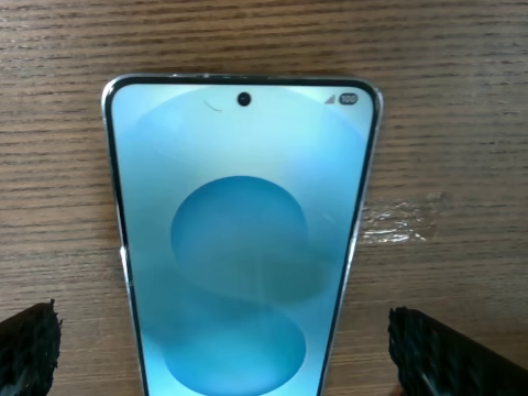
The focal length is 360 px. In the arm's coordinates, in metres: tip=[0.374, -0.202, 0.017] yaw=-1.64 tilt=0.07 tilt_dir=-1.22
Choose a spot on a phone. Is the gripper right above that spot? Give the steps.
Phone: at (242, 149)
Where the gripper would land: (225, 279)
Error right in the picture ≈ 0.005 m
Error up in the picture ≈ 0.042 m
Picture right, in the arm's axes = (cos(yaw), sin(yaw)) = (cos(-1.64), sin(-1.64)) = (-0.069, -0.998)
Picture up, in the arm's axes = (-sin(yaw), cos(yaw)) = (0.998, -0.069)
Move = error right × picture right + error up × picture up = 0.005 × (-0.069, -0.998) + 0.042 × (0.998, -0.069) = (0.042, -0.008) m
Goal = tip + move = (0.374, -0.202) + (0.042, -0.008) = (0.416, -0.210) m
Distance to move = √(0.042² + (-0.008)²) = 0.043 m
Lined up (within 0.02 m)? 0.043 ≥ 0.02, so no
